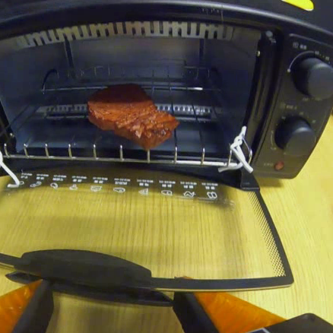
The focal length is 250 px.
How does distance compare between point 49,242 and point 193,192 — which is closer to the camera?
point 49,242

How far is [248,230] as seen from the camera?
0.212 m

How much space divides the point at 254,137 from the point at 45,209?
0.210 meters

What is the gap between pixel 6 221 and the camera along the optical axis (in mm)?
198

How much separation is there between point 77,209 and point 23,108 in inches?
5.79

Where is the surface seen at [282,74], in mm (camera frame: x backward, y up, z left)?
(-167, 81, -94)

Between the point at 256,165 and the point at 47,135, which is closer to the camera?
the point at 256,165

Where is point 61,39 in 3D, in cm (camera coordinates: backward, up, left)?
(-15.6, 11.6, 7.3)

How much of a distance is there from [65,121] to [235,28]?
0.234 meters

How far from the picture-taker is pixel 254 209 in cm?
23.3

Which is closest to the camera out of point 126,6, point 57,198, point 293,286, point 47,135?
point 126,6

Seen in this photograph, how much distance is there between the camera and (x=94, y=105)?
0.611 ft

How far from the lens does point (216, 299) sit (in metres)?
0.116

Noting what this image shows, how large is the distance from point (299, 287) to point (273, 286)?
0.046 metres

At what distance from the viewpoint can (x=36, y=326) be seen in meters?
0.086

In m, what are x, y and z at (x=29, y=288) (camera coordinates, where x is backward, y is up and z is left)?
(-0.113, -0.083, 0.077)

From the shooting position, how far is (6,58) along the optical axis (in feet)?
0.593

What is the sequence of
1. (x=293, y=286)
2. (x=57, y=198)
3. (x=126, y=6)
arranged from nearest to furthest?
(x=126, y=6), (x=293, y=286), (x=57, y=198)

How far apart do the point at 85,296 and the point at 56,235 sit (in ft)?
0.238

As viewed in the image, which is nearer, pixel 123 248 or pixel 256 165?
pixel 123 248

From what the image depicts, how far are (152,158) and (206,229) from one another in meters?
0.088

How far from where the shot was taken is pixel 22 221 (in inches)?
7.91

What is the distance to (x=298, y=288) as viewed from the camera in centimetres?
16.2
